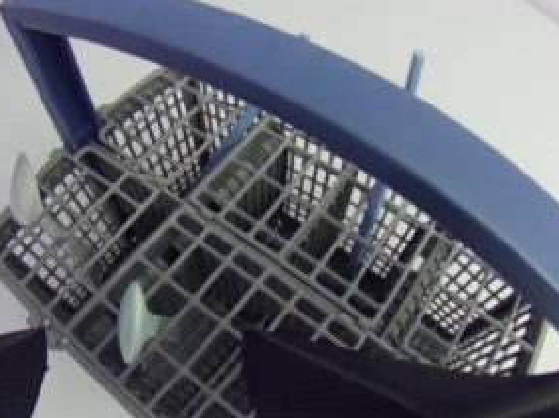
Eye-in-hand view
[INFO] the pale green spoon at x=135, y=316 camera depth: 4.3 inches
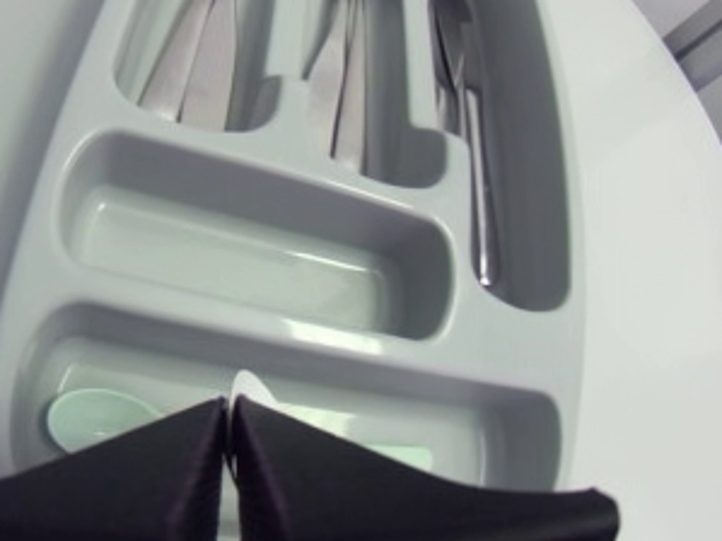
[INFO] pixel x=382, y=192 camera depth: 7.0 inches
